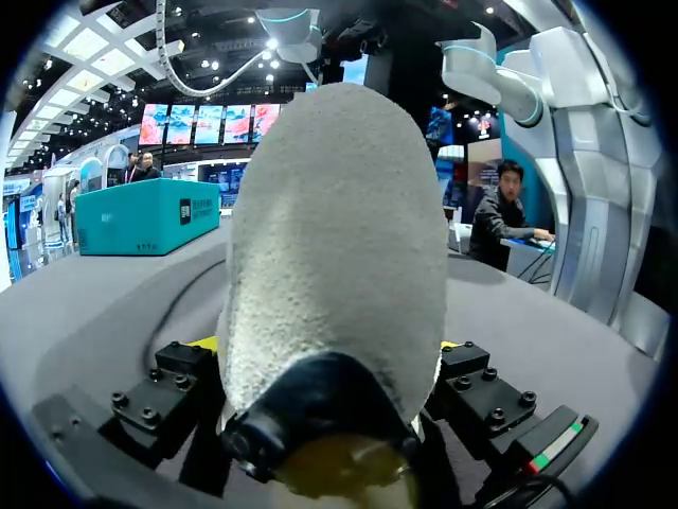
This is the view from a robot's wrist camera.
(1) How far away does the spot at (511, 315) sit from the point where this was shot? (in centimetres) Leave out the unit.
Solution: 17.7
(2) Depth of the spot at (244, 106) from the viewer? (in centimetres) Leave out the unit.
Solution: 416.6
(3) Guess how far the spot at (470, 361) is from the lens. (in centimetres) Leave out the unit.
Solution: 6.2
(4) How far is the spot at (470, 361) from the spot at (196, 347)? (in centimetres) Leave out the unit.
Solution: 10.1
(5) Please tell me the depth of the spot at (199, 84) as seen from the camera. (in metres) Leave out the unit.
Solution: 3.405
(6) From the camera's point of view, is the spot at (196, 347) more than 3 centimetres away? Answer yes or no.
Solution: yes
